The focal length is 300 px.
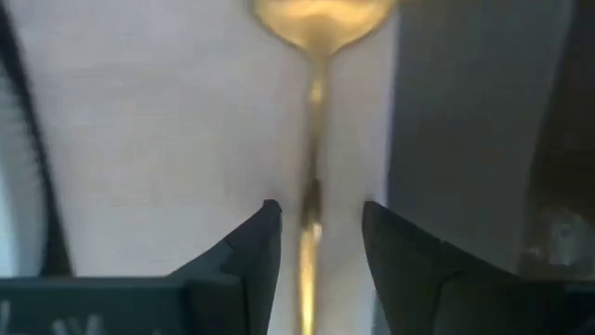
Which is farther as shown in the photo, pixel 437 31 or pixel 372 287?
pixel 372 287

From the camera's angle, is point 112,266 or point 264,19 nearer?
point 264,19

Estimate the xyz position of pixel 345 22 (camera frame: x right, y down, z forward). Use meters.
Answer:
(0.014, -0.043, 0.089)

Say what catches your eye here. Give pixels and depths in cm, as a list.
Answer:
- slim gold metal spoon (314, 140): 10.1 cm

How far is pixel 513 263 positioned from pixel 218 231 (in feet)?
0.369

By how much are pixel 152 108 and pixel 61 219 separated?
54 mm

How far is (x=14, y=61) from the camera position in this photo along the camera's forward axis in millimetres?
91

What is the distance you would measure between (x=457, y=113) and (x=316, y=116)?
47 mm

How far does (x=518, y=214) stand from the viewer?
0.109 metres

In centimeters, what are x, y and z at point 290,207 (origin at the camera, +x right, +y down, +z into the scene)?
(-0.3, 1.5, 10.9)

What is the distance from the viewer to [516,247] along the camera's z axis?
0.112 m

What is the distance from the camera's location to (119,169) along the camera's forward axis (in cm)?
10.4

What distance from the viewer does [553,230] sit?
0.108 meters

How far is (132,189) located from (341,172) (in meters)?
0.074

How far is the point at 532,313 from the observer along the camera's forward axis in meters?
0.040

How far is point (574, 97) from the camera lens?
0.316 ft

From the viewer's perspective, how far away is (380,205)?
0.328 ft
